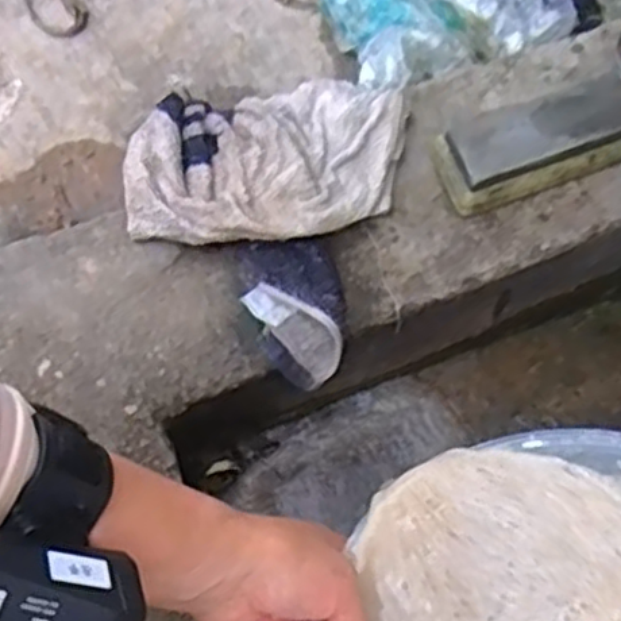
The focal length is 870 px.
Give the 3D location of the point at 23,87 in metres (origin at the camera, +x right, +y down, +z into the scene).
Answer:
(-0.229, -0.177, 0.710)

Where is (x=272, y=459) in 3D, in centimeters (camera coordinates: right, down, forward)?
(-3.0, 11.8, 67.9)

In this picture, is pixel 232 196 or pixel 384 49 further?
pixel 384 49

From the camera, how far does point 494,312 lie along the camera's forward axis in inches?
25.38

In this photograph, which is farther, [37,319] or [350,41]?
[350,41]

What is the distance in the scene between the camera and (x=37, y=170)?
685mm

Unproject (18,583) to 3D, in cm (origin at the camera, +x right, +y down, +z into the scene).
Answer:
(-9.8, 9.1, 28.2)

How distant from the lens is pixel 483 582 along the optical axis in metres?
0.437

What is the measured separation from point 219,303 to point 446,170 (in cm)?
17.5

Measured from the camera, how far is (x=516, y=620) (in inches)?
16.87

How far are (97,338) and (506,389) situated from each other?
32.3 centimetres

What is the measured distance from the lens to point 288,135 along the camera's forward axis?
1.890 feet

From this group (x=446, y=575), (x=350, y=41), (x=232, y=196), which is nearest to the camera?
(x=446, y=575)

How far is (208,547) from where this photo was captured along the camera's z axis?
36.7 cm

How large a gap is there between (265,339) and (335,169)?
12.1 centimetres

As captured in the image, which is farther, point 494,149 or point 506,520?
point 494,149

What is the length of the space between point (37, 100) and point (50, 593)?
509mm

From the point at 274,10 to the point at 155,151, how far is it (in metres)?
0.216

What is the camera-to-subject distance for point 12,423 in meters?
0.316

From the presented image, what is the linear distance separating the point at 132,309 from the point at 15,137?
0.701ft

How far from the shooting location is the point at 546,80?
62.1cm

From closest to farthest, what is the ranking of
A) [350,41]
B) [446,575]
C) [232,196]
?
1. [446,575]
2. [232,196]
3. [350,41]

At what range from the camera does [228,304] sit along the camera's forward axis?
581mm
